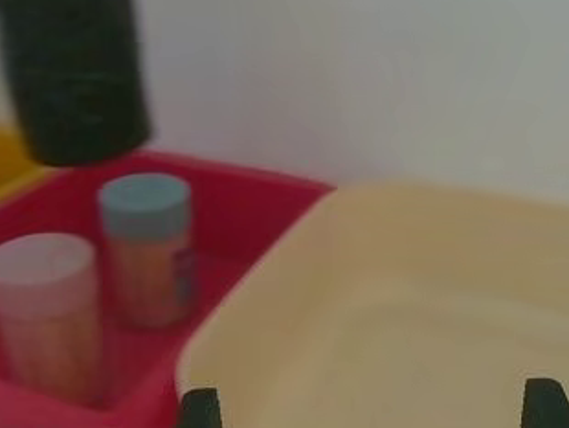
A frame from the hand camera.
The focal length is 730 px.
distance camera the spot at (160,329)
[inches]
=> 17.0 in
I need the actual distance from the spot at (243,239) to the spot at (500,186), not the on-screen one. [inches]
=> 6.7 in
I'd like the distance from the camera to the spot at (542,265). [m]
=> 0.426 m
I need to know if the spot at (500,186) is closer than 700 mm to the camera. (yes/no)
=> yes
